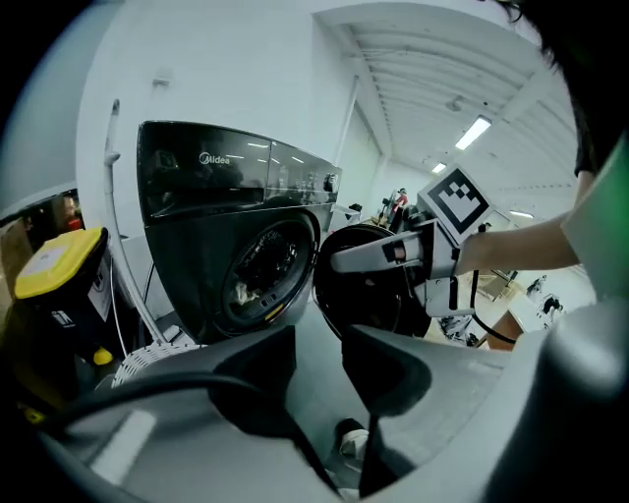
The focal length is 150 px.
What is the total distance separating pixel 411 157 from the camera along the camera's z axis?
13.539 feet

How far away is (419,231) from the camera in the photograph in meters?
0.134

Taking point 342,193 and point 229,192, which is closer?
point 229,192

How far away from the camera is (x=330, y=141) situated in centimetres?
159.5

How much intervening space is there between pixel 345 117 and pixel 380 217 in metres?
3.332

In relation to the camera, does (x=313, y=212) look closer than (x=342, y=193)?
Yes

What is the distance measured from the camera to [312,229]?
1.755 ft

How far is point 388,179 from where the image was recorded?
486.3cm

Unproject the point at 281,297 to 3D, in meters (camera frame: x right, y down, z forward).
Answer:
(-0.153, 0.185, 0.610)

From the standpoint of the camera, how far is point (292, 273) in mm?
642

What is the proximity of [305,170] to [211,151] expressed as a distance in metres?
0.223

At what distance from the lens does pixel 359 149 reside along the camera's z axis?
273.6cm

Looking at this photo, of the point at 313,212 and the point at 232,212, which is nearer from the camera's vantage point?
the point at 232,212

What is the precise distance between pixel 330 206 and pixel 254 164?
0.373 metres

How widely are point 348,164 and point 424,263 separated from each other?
3.095 meters

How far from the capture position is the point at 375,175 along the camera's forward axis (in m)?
4.796

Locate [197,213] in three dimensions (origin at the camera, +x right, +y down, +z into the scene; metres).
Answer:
(-0.182, -0.061, 0.184)
